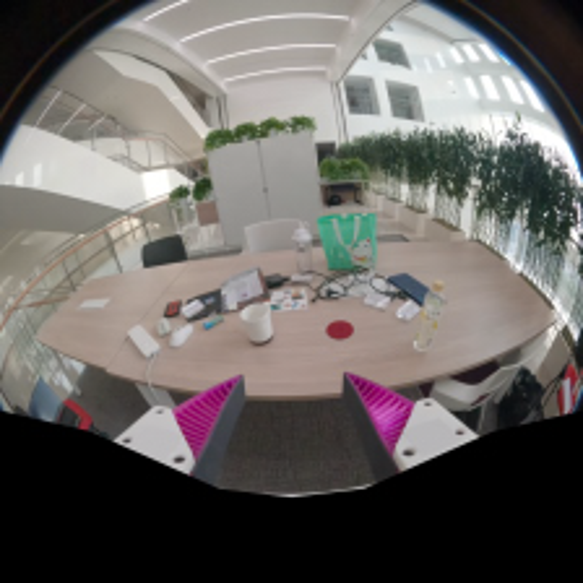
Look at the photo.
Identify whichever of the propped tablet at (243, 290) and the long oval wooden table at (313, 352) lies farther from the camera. propped tablet
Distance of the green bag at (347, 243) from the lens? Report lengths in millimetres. 992
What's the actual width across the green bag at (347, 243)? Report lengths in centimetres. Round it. 25
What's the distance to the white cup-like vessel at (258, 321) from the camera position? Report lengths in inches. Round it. 26
